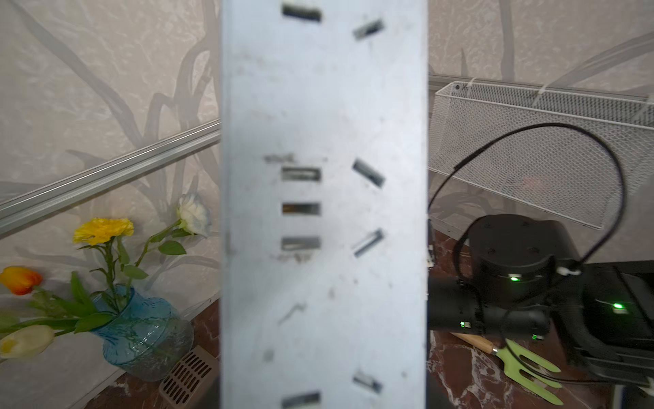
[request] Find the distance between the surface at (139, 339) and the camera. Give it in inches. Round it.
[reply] 17 in
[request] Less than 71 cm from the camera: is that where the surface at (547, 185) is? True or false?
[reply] true
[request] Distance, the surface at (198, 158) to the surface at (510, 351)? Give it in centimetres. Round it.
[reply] 74 cm
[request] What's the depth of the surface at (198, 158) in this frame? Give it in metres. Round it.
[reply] 0.49 m
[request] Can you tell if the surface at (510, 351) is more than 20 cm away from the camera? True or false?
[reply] true
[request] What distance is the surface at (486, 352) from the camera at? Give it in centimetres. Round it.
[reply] 47 cm
